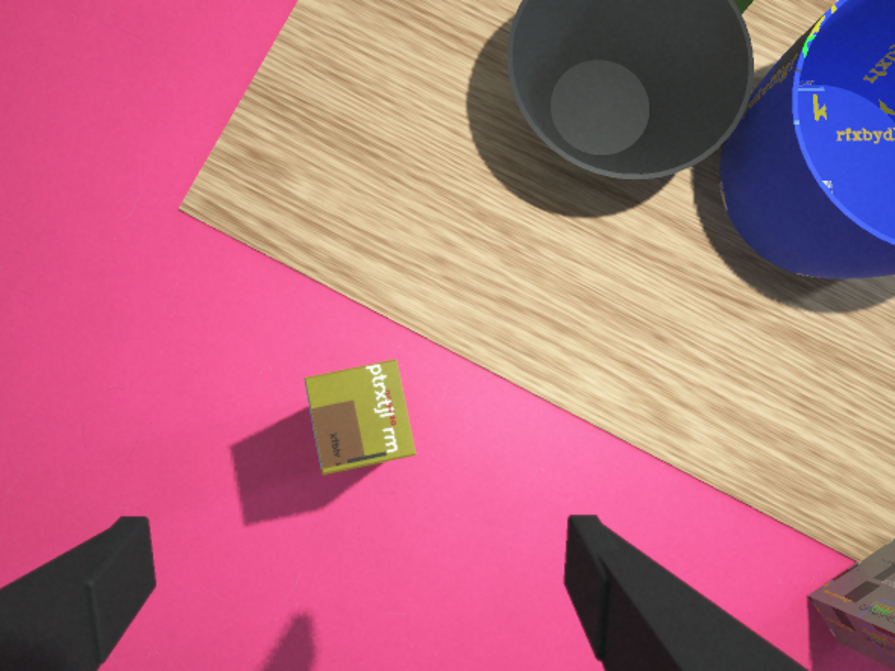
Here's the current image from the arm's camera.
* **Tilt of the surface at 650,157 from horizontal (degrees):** 56
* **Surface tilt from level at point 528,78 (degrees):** 56
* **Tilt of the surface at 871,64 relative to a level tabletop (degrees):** 79
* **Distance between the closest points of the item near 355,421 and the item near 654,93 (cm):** 12.9
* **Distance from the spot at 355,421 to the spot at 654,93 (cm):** 26.1
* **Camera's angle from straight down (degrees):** 9
